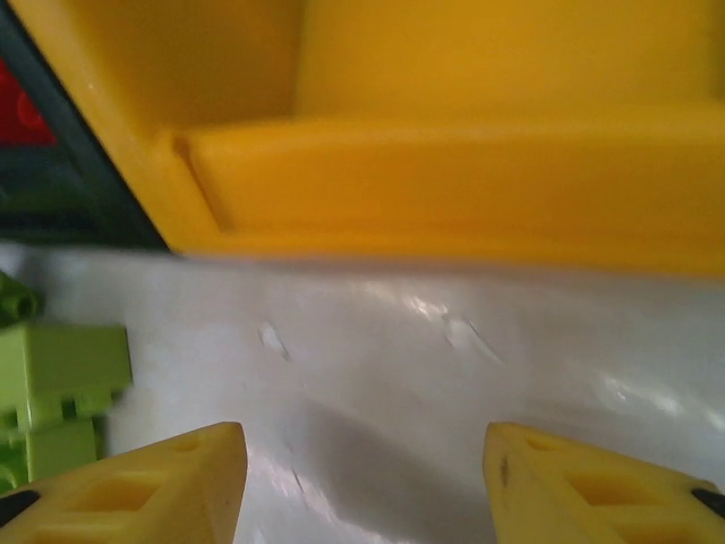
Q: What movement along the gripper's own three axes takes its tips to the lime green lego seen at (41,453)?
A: left: 8.6 cm, then down: 2.1 cm, then forward: 1.7 cm
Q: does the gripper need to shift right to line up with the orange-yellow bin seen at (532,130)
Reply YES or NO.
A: YES
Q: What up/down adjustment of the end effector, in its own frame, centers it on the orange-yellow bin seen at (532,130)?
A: up: 6.4 cm
